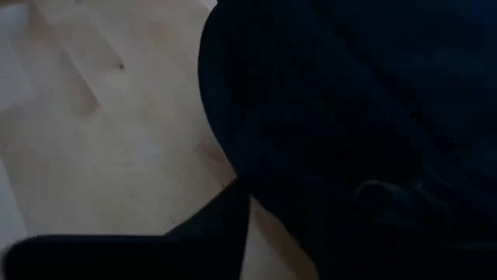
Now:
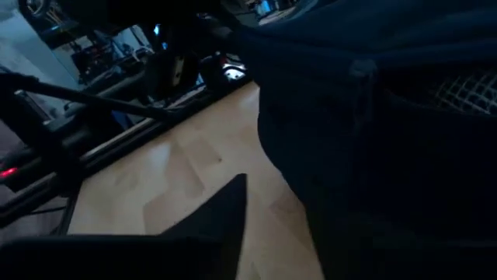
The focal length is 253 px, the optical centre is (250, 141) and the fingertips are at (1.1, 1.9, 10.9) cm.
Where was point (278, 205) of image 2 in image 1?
[206, 152]
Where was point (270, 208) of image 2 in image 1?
[194, 150]
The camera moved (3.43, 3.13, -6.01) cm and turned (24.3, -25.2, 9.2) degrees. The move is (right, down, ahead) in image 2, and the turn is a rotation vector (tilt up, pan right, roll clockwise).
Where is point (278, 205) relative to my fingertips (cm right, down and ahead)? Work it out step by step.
Match in image 1: (206, 152)
Lens distortion: small
With the camera's turn undone = (206, 152) rotated by (-24.3, 25.2, -9.2) degrees = (335, 270)
Shift in y = 270 - 205 = 65 px
Pixels from centre = 270 - 141 = 129 px
Depth = (focal length * move down - pixels from centre * move ahead) / shift = (253 * 3.13 - 129 * (-6.01)) / 65 = (791.89 - (-775.29)) / 65 = 1567.18 / 65 = 24.1 cm
Right of the camera = (x - centre x) * depth / focal length = (278 - 250) * 24.1 / 253 = 2.7 cm
Down from the camera = (y - centre y) * depth / focal length = (205 - 141) * 24.1 / 253 = 6.1 cm
From the fingertips = (right, down, depth) - fingertips = (2.7, 6.1, 24.1) - (1.1, 1.9, 10.9) = (1.6, 4.2, 13.2) cm
Between the fingers? no
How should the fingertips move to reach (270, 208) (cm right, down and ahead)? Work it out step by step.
Match in image 1: (194, 150)
Lens distortion: small
With the camera's turn undone = (194, 150) rotated by (-24.3, 25.2, -9.2) degrees = (321, 269)
Shift in y = 269 - 208 = 61 px
Pixels from centre = 269 - 141 = 128 px
Depth = (focal length * move down - pixels from centre * move ahead) / shift = (253 * 3.13 - 128 * (-6.01)) / 61 = (791.89 - (-769.28)) / 61 = 1561.17 / 61 = 25.6 cm
Right of the camera = (x - centre x) * depth / focal length = (270 - 250) * 25.6 / 253 = 2.0 cm
Down from the camera = (y - centre y) * depth / focal length = (208 - 141) * 25.6 / 253 = 6.8 cm
From the fingertips = (right, down, depth) - fingertips = (2.0, 6.8, 25.6) - (1.1, 1.9, 10.9) = (0.9, 4.9, 14.7) cm
Between the fingers? no
